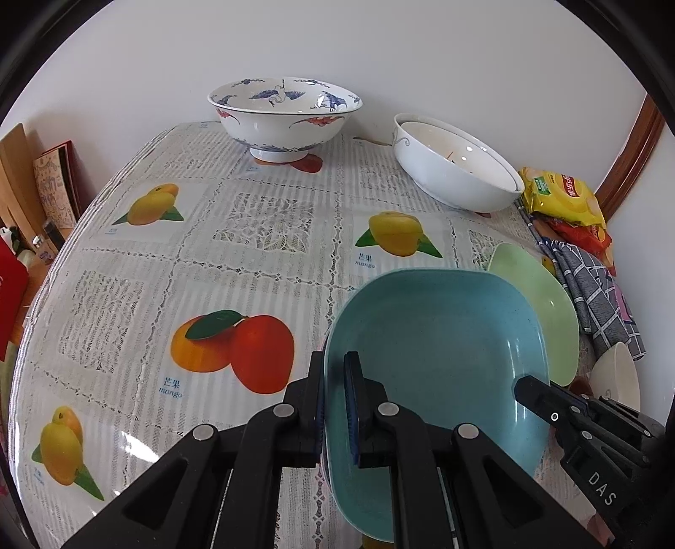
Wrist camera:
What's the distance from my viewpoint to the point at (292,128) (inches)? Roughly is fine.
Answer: 8 inches.
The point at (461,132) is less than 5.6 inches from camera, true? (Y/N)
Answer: N.
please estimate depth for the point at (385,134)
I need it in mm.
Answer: 364 millimeters.
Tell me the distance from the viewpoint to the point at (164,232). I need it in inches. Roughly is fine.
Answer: 8 inches.
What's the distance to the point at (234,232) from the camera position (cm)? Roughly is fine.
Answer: 20 centimeters.
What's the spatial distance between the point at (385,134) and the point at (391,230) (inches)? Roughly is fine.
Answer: 10 inches.
